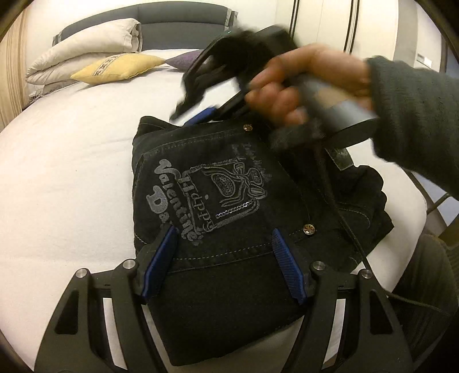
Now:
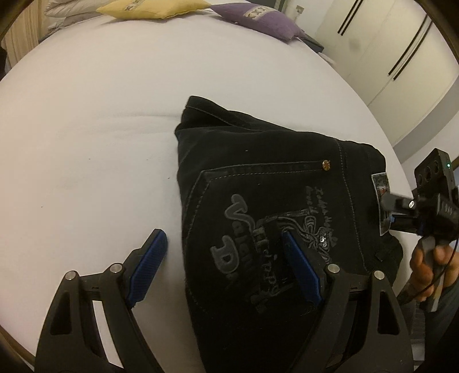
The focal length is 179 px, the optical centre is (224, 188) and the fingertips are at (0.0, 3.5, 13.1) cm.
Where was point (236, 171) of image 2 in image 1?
[164, 147]
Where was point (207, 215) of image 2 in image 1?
[144, 177]
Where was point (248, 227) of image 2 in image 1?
[174, 177]
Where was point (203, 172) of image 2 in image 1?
[142, 154]
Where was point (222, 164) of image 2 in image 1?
[154, 146]
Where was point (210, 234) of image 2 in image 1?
[145, 188]
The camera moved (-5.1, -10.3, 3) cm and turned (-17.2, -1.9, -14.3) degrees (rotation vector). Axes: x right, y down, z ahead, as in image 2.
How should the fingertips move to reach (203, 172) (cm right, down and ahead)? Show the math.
In image 1: (142, 154)
Lens distortion: too large to triangulate
Depth by eye ≈ 13.0 cm
Right of the camera = (x − centre x) × depth ÷ focal length = (203 − 224) × 13.0 ÷ 179 = -1.5 cm
Down from the camera = (y − centre y) × depth ÷ focal length = (172 − 188) × 13.0 ÷ 179 = -1.2 cm
From the fingertips = (right, down, depth) − fingertips = (-1.5, -1.2, 13.0) − (0.0, 3.5, 13.1) = (-1.5, -4.7, -0.1) cm
Between the fingers? no
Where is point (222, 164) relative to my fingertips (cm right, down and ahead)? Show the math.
In image 1: (154, 146)
Lens distortion: too large to triangulate
Depth by eye ≈ 13.2 cm
Right of the camera = (x − centre x) × depth ÷ focal length = (222 − 224) × 13.2 ÷ 179 = -0.1 cm
Down from the camera = (y − centre y) × depth ÷ focal length = (164 − 188) × 13.2 ÷ 179 = -1.8 cm
From the fingertips = (right, down, depth) − fingertips = (-0.1, -1.8, 13.2) − (0.0, 3.5, 13.1) = (-0.1, -5.3, 0.1) cm
Between the fingers? no
